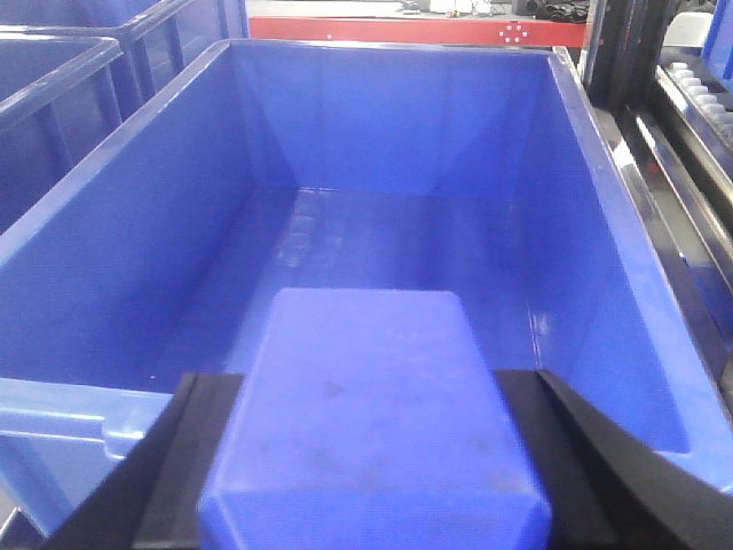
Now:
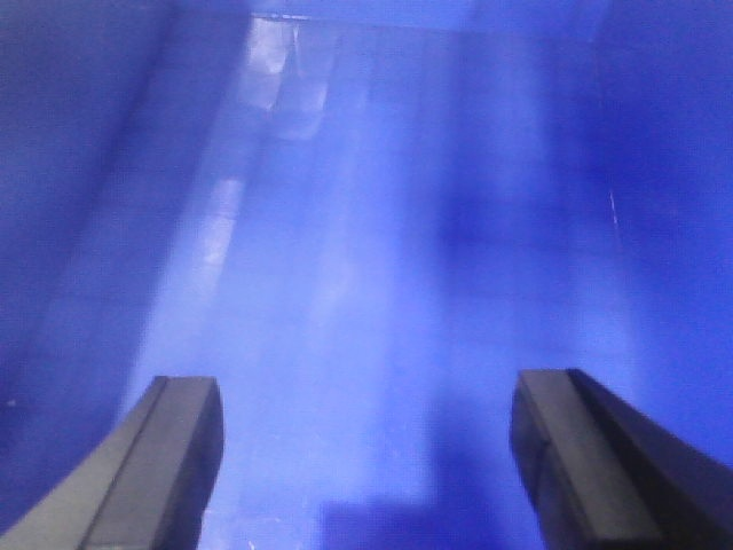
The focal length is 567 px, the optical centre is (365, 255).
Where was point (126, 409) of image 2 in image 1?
hidden
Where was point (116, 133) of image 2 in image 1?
[217, 244]
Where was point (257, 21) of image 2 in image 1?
[302, 191]
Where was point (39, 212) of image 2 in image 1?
[179, 273]
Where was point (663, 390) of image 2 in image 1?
[550, 365]
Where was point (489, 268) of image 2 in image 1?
hidden
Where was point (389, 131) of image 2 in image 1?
[385, 245]
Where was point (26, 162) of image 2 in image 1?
[179, 242]
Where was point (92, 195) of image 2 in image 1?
[202, 275]
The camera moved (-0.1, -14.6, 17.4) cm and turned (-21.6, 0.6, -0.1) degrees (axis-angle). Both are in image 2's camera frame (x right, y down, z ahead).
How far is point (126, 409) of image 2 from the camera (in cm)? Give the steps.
Match in image 1: hidden, so can't triangulate
Depth by eye ~ 27.6 cm
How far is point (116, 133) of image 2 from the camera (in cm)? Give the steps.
Match in image 1: (217, 244)
Lens distortion: small
With the camera's turn undone = (217, 244) rotated by (21.6, -0.6, 0.1) degrees = (198, 17)
Disparity in y = 17 - 133 = -116 px
Pixels from centre = 17 - 255 = -238 px
Depth = (focal length * move down - pixels from centre * move ahead) / disparity = (567 * (-14.6) - (-238) * 17.4) / (-116) = (-8278.2 - (-4141.2)) / (-116) = -4137 / (-116) = 35.7 cm
